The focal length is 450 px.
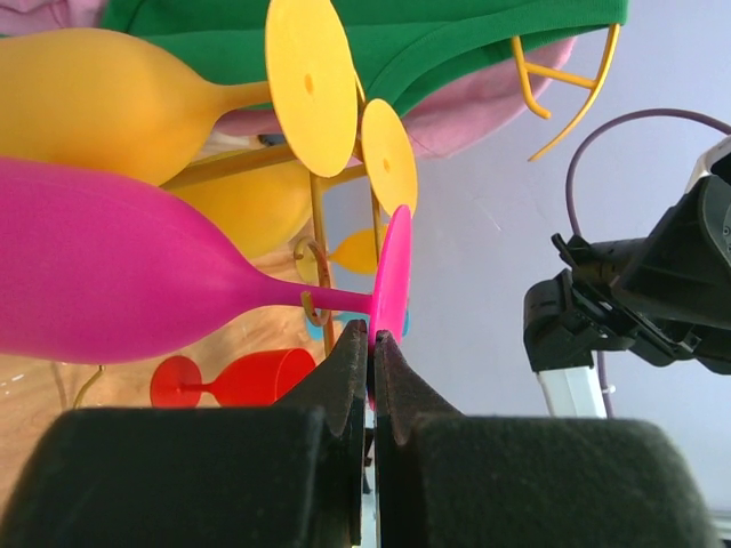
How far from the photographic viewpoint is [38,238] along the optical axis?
113 mm

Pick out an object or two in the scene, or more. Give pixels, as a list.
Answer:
- yellow glass [103, 103]
- pink wine glass [103, 274]
- wine glass rack [320, 246]
- red glass [246, 375]

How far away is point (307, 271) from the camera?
0.808m

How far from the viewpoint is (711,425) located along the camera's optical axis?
28.96 inches

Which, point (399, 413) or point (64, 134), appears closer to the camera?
point (399, 413)

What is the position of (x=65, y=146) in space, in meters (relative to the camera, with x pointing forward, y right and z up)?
(0.187, -0.131, 0.056)

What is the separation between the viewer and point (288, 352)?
1.461ft

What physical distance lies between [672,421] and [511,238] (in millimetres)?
418

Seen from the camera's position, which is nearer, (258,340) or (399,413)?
(399,413)

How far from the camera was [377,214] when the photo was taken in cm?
26.2

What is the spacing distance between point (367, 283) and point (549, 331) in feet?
1.818

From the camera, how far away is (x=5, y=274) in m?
0.111

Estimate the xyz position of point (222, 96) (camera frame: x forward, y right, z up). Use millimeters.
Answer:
(205, -70, 84)

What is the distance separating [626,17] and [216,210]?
0.322m

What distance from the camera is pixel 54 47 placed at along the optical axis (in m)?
0.192

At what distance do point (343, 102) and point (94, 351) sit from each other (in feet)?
0.477

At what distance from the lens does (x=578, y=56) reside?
28.45 inches

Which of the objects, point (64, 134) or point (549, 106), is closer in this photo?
point (64, 134)
